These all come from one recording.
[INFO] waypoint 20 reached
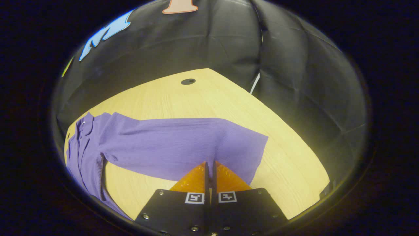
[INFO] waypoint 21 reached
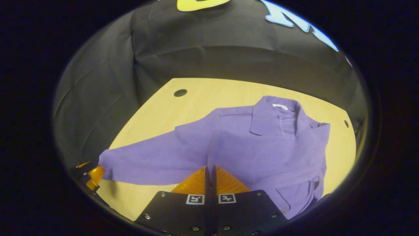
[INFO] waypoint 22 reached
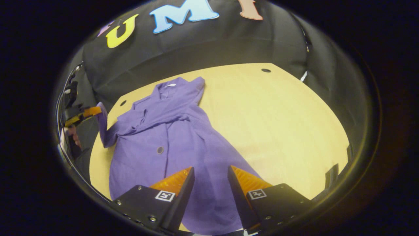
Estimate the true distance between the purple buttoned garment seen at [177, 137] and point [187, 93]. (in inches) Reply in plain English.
From the purple buttoned garment seen at [177, 137] to point [187, 93] it is 6.2 inches.
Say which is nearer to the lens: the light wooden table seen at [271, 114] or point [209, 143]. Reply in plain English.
Of the light wooden table seen at [271, 114] and point [209, 143], the lower depth value goes to point [209, 143].
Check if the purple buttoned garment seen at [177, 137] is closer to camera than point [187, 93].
yes
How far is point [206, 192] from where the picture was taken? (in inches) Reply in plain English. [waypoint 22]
Seen from the camera, point [206, 192] lies at a depth of 5.6 inches.
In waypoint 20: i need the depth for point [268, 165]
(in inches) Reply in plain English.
Measured from the camera, point [268, 165] is 5.4 inches away.
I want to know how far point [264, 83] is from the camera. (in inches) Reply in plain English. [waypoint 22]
Point [264, 83] sits 14.4 inches from the camera.
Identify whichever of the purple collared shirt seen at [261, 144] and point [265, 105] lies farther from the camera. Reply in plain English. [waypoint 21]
Between the purple collared shirt seen at [261, 144] and point [265, 105], the more distant from the lens is point [265, 105].
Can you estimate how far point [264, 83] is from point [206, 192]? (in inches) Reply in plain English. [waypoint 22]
Straight-line distance, point [206, 192] to point [264, 83]: 17.8 inches.
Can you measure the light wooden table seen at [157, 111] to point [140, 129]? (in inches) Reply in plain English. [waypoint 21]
A straight line from the light wooden table seen at [157, 111] to point [140, 129] would be 3.6 inches long.
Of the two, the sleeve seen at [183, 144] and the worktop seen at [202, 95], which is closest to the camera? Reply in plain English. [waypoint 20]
Between the sleeve seen at [183, 144] and the worktop seen at [202, 95], the one that comes first in depth is the sleeve.
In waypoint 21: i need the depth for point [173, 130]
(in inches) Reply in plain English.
The estimated depth of point [173, 130] from the camera is 10.3 inches.
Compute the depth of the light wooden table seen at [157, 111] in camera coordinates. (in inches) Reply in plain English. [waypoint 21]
Measured from the camera, the light wooden table seen at [157, 111] is 13.2 inches away.
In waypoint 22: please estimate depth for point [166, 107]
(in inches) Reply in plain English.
Point [166, 107] appears at a camera distance of 11.4 inches.
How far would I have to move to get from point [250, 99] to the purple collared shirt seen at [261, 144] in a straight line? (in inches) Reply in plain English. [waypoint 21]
Taking depth into account, point [250, 99] and the purple collared shirt seen at [261, 144] are 7.1 inches apart.
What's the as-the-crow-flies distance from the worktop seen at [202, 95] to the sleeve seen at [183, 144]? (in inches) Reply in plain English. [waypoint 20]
The distance from the worktop seen at [202, 95] to the sleeve seen at [183, 144] is 6.6 inches.
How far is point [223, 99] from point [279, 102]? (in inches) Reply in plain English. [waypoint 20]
The vector from point [223, 99] to point [279, 102] has a length of 13.2 inches.
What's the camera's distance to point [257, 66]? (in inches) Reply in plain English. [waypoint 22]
Looking through the camera, point [257, 66] is about 19.5 inches away.
